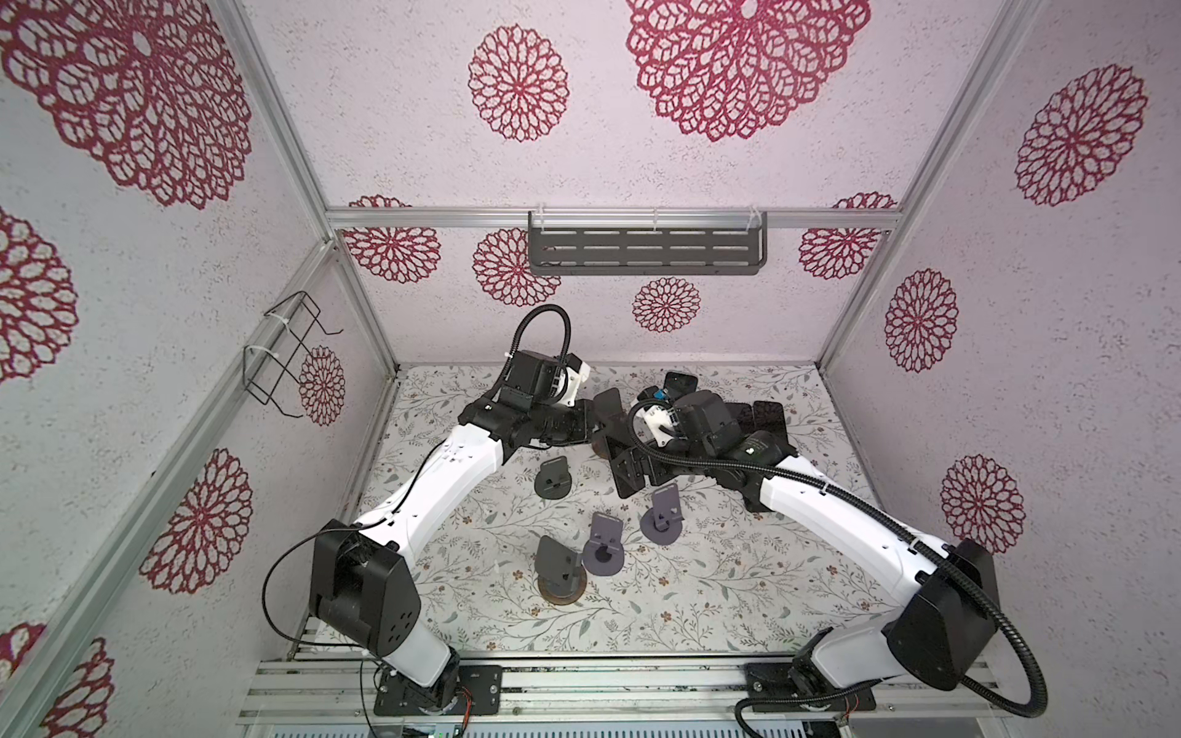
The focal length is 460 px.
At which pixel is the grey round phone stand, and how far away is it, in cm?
(604, 555), 88.8 cm
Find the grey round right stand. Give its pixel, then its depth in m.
(662, 524), 0.892 m
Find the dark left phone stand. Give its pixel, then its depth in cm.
(553, 481), 96.1 cm
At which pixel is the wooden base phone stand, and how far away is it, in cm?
(562, 575), 80.8 cm
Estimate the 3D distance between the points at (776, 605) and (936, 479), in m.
0.403
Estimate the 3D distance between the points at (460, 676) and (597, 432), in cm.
46.5
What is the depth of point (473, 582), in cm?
87.2
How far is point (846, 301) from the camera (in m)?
1.131
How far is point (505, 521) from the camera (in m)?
0.955
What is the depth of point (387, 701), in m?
0.741
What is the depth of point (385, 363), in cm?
123.9
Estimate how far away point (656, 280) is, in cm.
109.8
